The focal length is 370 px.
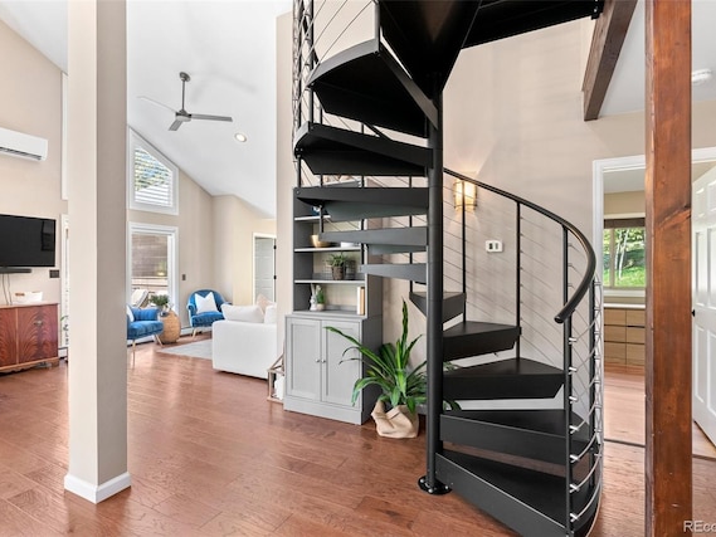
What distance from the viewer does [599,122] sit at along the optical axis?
2.70m

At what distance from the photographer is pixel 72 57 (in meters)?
2.12

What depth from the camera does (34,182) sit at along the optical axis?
502 cm

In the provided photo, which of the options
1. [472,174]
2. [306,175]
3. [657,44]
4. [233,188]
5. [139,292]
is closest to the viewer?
[657,44]

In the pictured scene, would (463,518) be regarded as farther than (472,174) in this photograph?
No

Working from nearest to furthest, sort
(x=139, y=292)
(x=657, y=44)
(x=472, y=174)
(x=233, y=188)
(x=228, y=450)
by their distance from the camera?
(x=657, y=44)
(x=228, y=450)
(x=472, y=174)
(x=139, y=292)
(x=233, y=188)

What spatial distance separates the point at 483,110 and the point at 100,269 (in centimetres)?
295

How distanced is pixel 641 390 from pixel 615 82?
3050 mm

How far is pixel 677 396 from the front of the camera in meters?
1.29

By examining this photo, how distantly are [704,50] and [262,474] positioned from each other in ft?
11.1

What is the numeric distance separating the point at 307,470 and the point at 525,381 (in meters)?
1.45

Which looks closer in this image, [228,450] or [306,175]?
[228,450]

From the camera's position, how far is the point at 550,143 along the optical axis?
2.84m

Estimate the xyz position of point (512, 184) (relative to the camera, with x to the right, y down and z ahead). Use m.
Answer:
(1.23, -0.67, 2.97)

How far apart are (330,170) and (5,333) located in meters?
4.71

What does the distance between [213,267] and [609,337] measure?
721 centimetres

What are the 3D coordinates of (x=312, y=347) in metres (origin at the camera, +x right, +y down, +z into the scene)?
(-0.40, 0.70, 3.31)

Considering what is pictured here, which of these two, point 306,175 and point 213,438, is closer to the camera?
point 213,438

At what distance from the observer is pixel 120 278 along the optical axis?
217 centimetres

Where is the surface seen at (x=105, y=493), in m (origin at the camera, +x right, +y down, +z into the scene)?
(-1.39, 1.23, 2.07)

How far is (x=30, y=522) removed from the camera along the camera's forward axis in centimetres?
188

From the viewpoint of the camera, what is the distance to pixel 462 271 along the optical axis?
3056 millimetres

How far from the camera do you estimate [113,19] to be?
2.13 m
